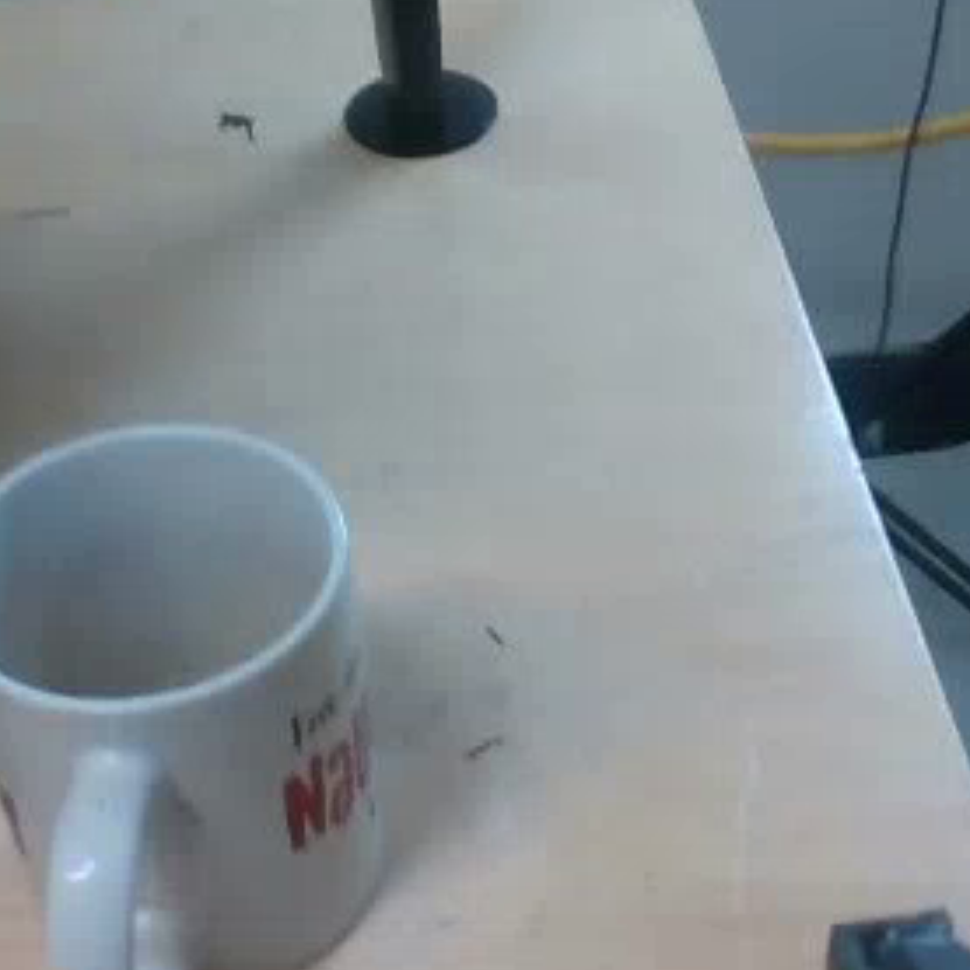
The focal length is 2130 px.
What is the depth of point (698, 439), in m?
0.577
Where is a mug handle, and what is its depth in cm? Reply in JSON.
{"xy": [113, 947], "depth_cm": 38.6}
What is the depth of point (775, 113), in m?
1.461
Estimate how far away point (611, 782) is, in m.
0.494
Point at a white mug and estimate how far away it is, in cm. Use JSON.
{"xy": [145, 590], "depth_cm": 47.0}
